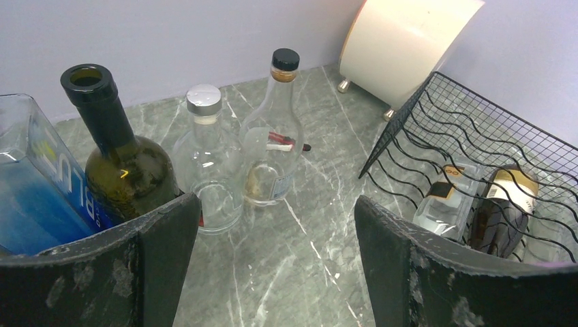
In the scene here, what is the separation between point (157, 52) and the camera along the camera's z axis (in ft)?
1.708

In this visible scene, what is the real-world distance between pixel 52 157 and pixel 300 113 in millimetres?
475

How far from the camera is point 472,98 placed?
2.533 feet

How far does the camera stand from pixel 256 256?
16.98 inches

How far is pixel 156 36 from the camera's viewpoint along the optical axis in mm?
499

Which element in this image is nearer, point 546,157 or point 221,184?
point 221,184

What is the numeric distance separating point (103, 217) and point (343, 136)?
0.451 m

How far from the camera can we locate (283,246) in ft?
1.465

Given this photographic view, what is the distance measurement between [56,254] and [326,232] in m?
0.426

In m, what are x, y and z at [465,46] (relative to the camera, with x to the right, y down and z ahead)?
(0.480, -0.322, 0.790)

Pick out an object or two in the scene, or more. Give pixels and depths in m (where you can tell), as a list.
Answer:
- clear silver-capped bottle (204, 170)
- cream label (523, 197): 0.474 m
- clear black-capped flask (273, 143)
- black-and-gold label (441, 190): 0.467 m
- dark green open-necked bottle (127, 163): 0.246 m
- blue-tinted square glass bottle (34, 191)

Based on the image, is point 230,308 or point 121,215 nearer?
point 121,215

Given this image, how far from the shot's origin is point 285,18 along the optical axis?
1.955 ft

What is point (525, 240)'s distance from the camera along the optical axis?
1.692 ft

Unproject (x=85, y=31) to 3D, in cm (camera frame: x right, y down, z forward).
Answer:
(-30.9, -20.4, 44.4)

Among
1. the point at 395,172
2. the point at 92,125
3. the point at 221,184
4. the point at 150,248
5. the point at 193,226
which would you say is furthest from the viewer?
the point at 395,172

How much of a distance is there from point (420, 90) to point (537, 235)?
13.34 inches

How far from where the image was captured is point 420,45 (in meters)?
0.503
